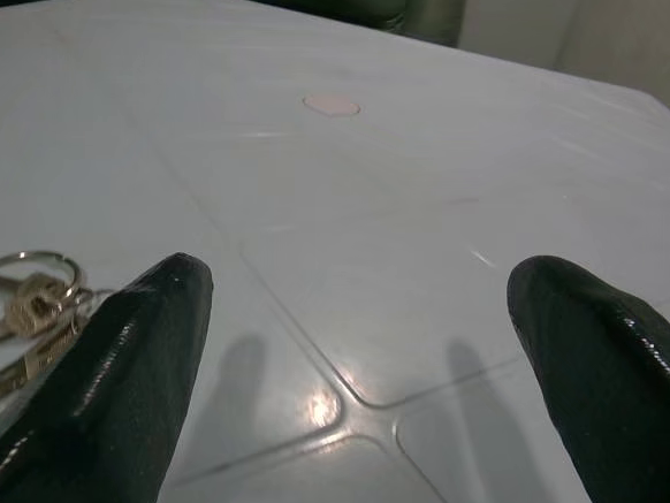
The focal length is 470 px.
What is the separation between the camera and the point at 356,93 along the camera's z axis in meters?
0.405

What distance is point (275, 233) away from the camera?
0.725 feet

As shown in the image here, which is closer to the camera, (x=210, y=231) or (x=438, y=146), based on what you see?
(x=210, y=231)

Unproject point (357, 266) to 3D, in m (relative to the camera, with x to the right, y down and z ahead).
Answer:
(0.010, 0.007, 0.209)

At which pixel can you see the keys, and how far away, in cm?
(16, 310), 16.0 cm

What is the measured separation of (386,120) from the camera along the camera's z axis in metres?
0.363

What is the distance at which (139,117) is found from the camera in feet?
0.985

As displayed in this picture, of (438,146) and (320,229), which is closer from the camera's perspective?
(320,229)

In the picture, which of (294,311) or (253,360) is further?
(294,311)

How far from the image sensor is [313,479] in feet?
0.430

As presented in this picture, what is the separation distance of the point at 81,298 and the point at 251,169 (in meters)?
0.126

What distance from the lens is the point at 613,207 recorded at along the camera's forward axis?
29.8 cm

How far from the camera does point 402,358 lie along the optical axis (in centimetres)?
17.1

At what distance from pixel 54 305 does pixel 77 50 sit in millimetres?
322

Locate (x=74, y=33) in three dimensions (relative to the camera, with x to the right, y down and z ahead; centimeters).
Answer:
(-24.2, -20.2, 42.6)

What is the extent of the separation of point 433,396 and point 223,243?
11.0 cm

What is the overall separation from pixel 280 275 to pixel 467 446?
0.317 feet

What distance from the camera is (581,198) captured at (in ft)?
0.992
